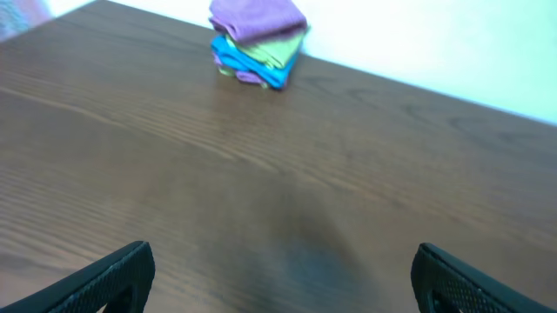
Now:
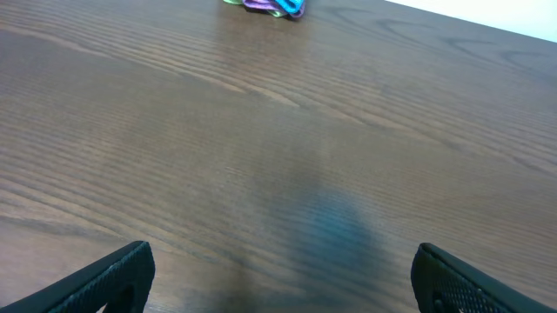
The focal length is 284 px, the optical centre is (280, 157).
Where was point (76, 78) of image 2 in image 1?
[100, 147]
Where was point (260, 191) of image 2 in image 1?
[246, 245]
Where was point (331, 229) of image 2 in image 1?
[299, 276]
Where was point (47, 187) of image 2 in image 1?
[81, 242]
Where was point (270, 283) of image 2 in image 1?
out of view
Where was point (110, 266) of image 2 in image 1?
on the gripper
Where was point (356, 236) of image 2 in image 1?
[318, 282]
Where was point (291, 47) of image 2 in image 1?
[275, 117]
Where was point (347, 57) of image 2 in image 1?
[321, 126]
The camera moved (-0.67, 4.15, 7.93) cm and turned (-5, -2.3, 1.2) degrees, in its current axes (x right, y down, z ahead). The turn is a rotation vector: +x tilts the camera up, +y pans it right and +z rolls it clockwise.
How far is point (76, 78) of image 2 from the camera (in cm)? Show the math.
In image 1: (100, 147)
Lens distortion: small
Corrected for the turn = (100, 147) rotated by (5, 2.3, -1.2) degrees = (114, 126)
Disparity in y = 126 - 78 = 48 px
Pixels from centre = 126 - 157 = -31 px
Depth = (focal length * move down - pixels from centre * move ahead) / disparity = (284 * 4.15 - (-31) * 7.93) / 48 = (1178.6 - (-245.83)) / 48 = 1424.43 / 48 = 29.7 cm
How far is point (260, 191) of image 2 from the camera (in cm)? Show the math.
In image 1: (246, 245)
Lens distortion: small
Corrected for the turn = (246, 245) rotated by (5, 2.3, -1.2) degrees = (260, 219)
Disparity in y = 219 - 191 = 28 px
Pixels from centre = 219 - 157 = 62 px
Depth = (focal length * move down - pixels from centre * move ahead) / disparity = (284 * 4.15 - 62 * 7.93) / 28 = (1178.6 - 491.66) / 28 = 686.94 / 28 = 24.5 cm
